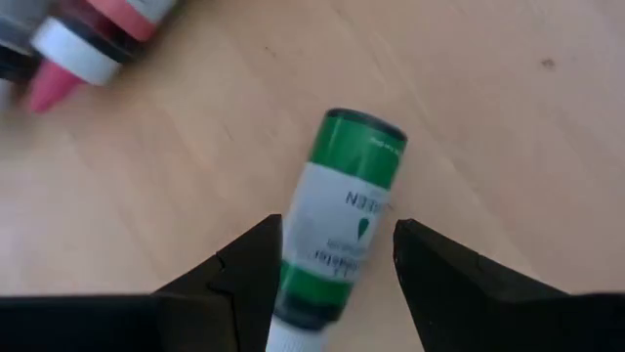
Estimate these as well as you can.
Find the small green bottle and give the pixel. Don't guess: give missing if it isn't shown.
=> 342,230
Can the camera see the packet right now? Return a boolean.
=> False
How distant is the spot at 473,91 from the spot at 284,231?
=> 10.7 cm
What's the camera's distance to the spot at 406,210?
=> 14.5 cm
